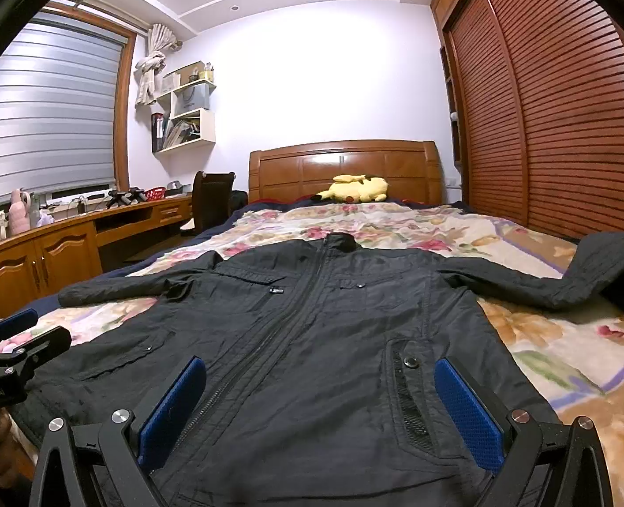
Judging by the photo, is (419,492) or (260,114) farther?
(260,114)

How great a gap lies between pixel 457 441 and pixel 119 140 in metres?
2.048

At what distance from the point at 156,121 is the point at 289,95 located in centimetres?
92.4

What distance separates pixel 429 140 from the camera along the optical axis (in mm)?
1403

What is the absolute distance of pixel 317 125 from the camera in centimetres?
149.6

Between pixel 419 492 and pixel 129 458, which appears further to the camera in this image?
pixel 419 492

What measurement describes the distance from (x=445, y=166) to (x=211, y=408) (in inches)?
64.83

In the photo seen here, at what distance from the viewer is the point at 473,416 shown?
64 mm

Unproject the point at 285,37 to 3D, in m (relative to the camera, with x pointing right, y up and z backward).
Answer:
(-0.179, 1.397, -1.365)

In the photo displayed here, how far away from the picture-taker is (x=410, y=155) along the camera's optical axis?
56.58 inches

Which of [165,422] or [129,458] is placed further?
[165,422]

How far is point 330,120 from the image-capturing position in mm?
1478

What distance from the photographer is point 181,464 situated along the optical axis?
0.097 m

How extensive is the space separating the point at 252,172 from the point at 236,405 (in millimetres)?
1580

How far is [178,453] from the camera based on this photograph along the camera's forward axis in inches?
4.08

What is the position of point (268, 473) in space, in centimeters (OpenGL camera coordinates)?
(-2.1, -10.1, -9.6)

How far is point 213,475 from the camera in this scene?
3.65 inches
